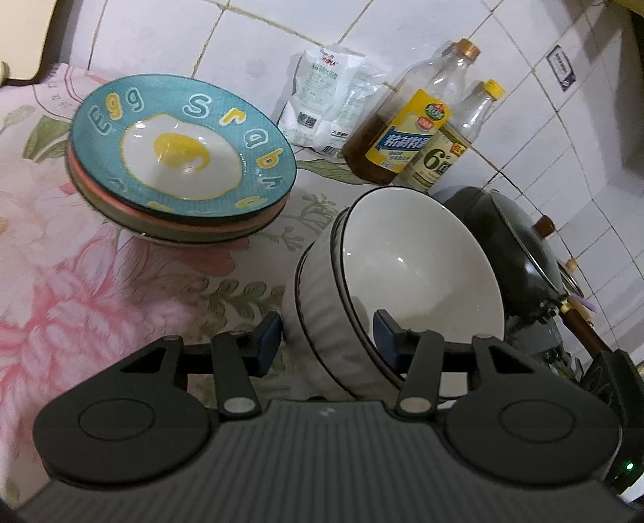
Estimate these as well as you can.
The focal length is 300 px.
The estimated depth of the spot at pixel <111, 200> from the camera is 14 cm.
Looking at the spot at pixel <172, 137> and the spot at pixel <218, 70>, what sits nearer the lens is the spot at pixel <172, 137>.
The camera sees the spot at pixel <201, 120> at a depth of 27 cm.
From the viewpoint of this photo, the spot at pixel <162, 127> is 23 cm away.
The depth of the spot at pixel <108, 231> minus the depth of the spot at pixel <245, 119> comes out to -12 cm.
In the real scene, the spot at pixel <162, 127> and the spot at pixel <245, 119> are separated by 9 cm, point to point.
